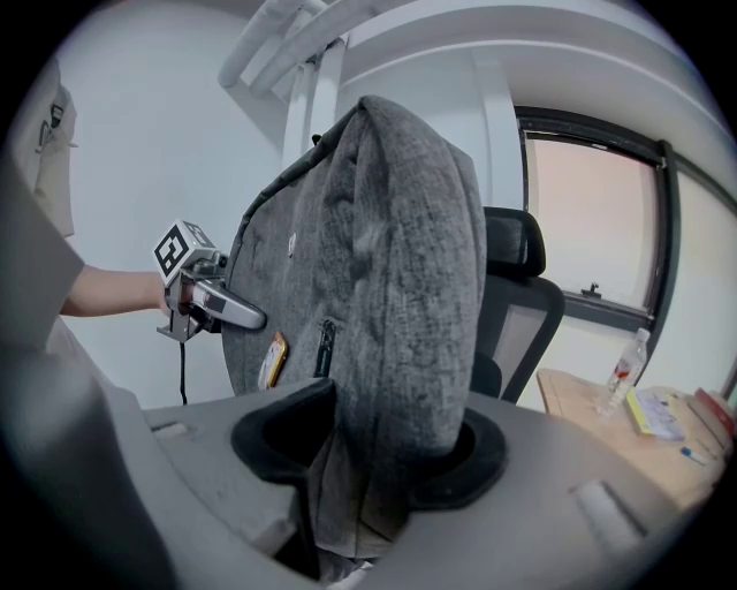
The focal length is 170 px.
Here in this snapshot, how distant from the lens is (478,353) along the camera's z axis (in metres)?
0.38

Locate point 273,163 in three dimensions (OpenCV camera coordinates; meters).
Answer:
(-0.560, -0.764, 0.800)

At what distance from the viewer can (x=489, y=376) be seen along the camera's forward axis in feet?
1.15

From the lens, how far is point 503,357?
1.357ft

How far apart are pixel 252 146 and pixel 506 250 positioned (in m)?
1.25

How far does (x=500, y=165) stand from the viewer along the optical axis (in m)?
0.38

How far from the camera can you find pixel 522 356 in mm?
384

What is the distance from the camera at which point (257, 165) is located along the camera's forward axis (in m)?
0.74

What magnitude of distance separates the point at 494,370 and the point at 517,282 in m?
0.24

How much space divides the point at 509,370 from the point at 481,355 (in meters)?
0.14

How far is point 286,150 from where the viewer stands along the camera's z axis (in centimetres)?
58.5

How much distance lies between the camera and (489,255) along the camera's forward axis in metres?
0.41

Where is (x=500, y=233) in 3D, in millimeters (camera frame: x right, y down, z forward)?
(345, -159, 381)

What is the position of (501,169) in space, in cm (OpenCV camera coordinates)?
(39.9, -37.3, 38.2)

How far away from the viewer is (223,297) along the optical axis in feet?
0.63
